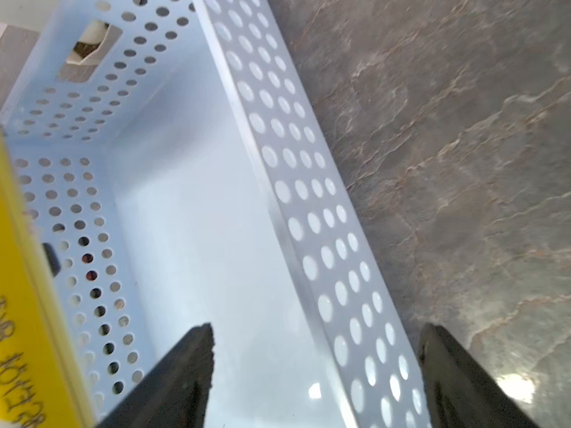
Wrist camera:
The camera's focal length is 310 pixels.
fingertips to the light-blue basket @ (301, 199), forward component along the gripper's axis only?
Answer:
5.0 cm
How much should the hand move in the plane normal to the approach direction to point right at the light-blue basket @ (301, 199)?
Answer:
left by 0.6 cm, up by 2.1 cm
